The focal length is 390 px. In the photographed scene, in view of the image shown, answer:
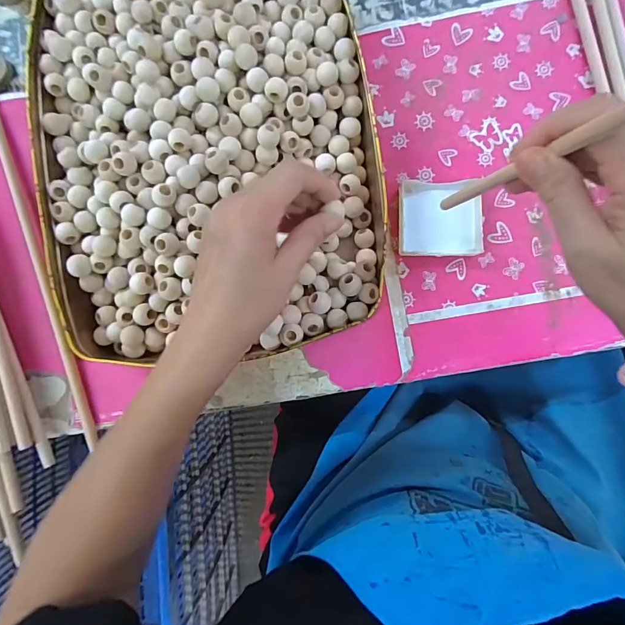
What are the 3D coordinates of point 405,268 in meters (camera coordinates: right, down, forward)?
(0.091, -0.044, 0.378)

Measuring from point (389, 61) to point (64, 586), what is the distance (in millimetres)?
500

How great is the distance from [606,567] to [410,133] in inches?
14.02

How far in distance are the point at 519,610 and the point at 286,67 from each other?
39.3 cm

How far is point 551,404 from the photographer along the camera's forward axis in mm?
430

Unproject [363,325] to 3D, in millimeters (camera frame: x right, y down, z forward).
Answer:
(50, 12, 381)

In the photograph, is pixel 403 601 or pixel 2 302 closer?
pixel 403 601

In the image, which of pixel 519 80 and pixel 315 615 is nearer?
pixel 315 615

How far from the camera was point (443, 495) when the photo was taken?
359 mm

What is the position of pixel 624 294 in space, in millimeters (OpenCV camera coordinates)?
(169, -10, 207)

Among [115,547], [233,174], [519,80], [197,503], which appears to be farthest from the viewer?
[197,503]

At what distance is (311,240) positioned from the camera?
0.26 m

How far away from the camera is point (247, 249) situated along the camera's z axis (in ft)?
0.78

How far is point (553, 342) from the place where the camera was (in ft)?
1.20

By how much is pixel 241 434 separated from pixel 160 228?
33.31 inches

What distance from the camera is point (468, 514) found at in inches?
11.17

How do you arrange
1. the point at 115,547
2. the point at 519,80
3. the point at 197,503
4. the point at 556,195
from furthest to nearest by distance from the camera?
the point at 197,503, the point at 519,80, the point at 115,547, the point at 556,195

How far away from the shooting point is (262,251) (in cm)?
24.3

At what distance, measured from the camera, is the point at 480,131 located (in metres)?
0.37

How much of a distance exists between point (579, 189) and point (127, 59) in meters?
0.36

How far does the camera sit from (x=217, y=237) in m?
0.23

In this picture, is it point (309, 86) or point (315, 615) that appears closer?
point (315, 615)

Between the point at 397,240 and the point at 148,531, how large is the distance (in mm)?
315
